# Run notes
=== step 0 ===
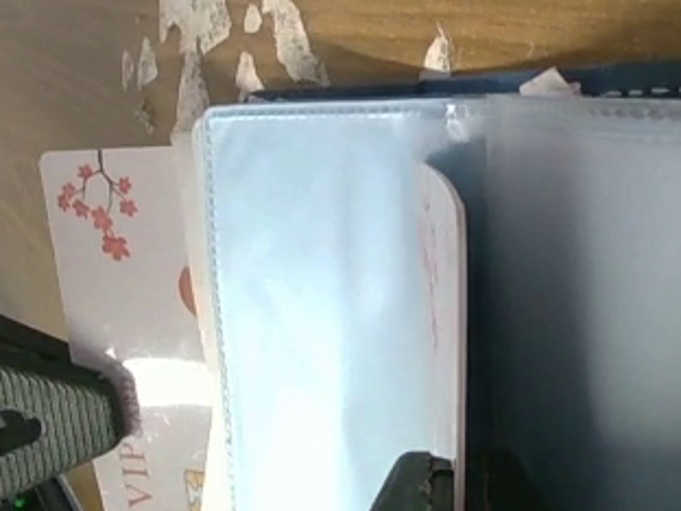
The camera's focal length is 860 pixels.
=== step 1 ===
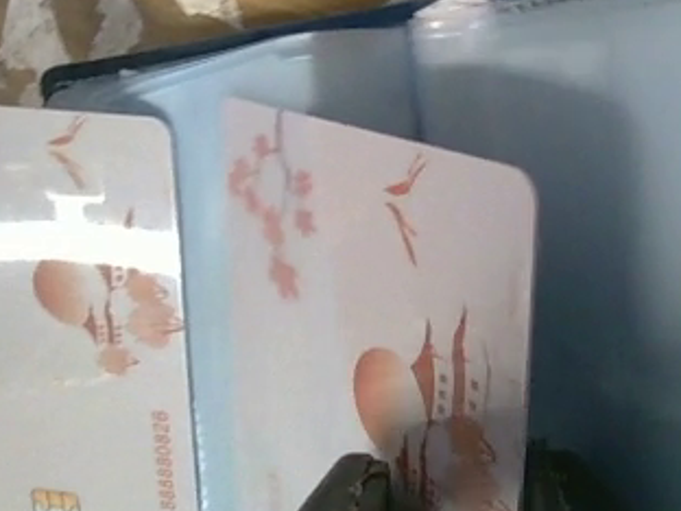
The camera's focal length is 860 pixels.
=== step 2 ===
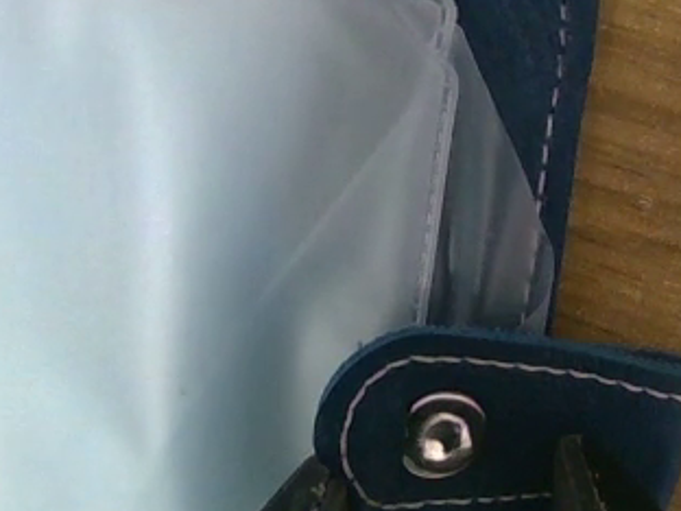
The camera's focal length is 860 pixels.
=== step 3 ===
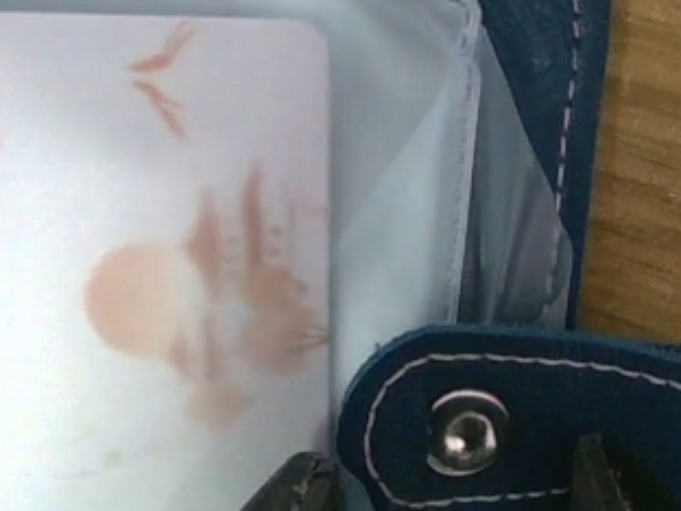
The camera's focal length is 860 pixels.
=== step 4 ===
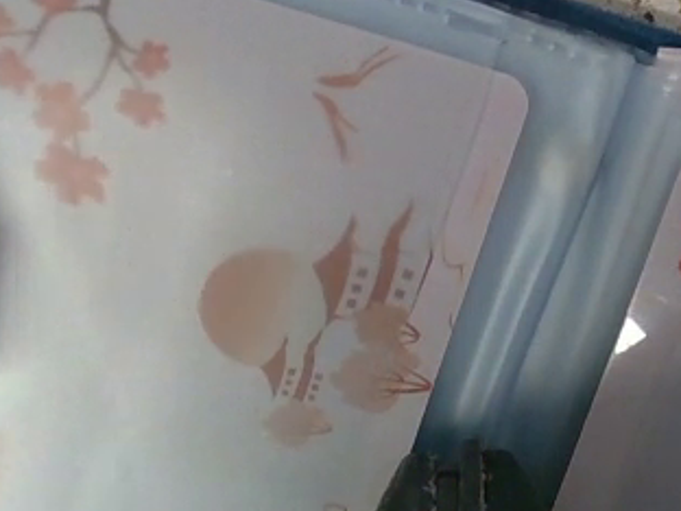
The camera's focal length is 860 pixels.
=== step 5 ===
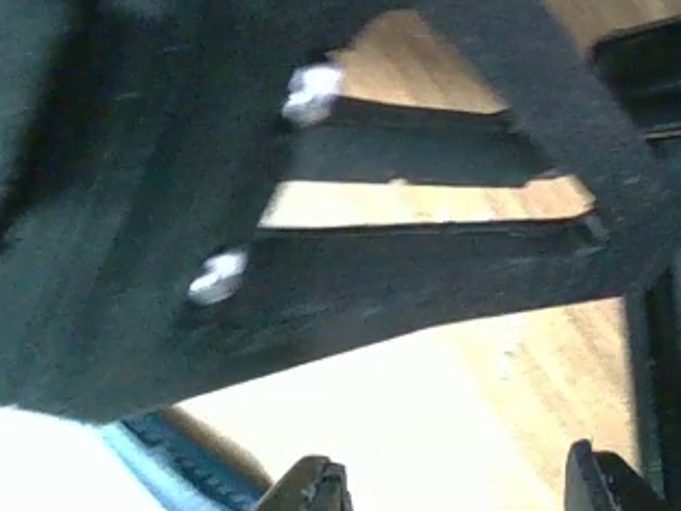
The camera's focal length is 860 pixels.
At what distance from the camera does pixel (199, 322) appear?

8.5 cm.

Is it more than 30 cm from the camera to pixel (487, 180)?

No.

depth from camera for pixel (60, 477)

19.8 cm.

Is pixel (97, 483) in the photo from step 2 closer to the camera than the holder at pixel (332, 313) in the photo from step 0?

Yes.

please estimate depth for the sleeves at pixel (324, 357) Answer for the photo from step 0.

13.5 cm.

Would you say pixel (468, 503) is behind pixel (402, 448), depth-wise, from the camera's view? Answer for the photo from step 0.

No.

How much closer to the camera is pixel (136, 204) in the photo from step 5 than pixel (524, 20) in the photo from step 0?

3.1 cm.

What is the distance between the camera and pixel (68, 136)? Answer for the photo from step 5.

6.9 cm.

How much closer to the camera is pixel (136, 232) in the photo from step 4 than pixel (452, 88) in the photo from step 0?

3.0 cm.

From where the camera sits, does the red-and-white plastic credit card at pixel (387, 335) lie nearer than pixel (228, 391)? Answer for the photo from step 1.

Yes.

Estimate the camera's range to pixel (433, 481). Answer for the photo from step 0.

8.5 cm.

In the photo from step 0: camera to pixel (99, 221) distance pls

18.0 cm.

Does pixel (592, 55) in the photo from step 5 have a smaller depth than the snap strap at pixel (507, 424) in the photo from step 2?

No.

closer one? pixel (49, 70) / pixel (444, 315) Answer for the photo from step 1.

Pixel (444, 315).

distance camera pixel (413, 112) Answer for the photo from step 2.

8.3 cm.

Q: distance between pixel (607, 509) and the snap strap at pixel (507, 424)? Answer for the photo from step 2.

1.3 cm.

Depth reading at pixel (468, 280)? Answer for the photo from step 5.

10.1 cm.

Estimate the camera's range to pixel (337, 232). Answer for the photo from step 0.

12.9 cm.

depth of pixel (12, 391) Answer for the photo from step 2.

9.7 cm.

